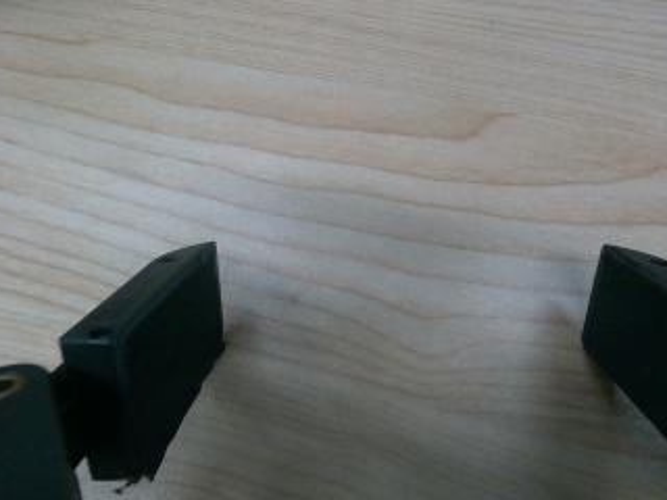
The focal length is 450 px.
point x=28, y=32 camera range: 15.6 centimeters
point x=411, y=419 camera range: 9.3 centimeters
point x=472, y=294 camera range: 10.5 centimeters
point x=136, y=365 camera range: 6.3 centimeters
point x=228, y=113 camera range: 13.5 centimeters
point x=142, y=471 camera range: 6.6 centimeters
